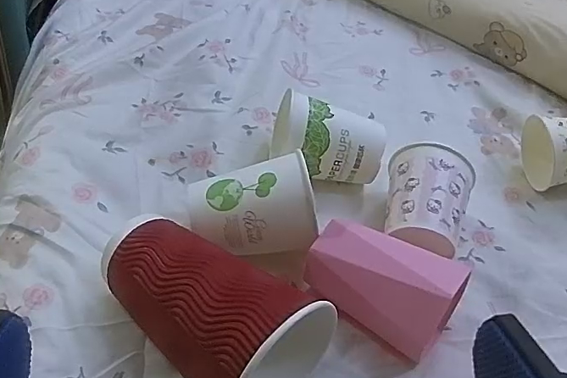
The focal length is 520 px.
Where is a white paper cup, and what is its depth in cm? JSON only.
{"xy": [254, 209], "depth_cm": 33.0}
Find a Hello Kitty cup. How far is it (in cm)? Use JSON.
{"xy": [433, 179], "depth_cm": 35.0}
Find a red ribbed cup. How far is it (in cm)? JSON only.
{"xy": [202, 305], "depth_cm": 25.4}
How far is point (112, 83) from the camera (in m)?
0.491
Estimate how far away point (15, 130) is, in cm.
44.3
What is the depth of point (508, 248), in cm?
37.7
